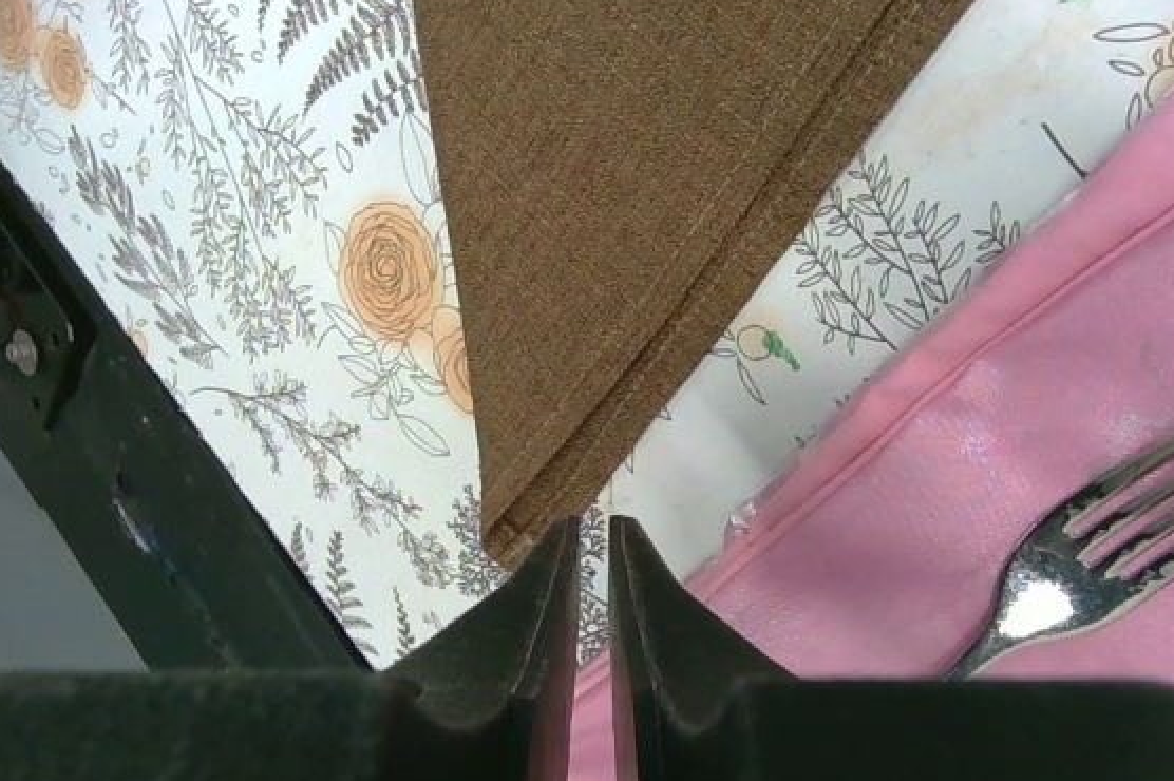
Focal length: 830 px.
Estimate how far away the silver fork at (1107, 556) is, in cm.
15.3
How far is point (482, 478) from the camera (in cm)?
23.0
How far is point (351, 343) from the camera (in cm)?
25.5
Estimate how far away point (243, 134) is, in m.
0.260
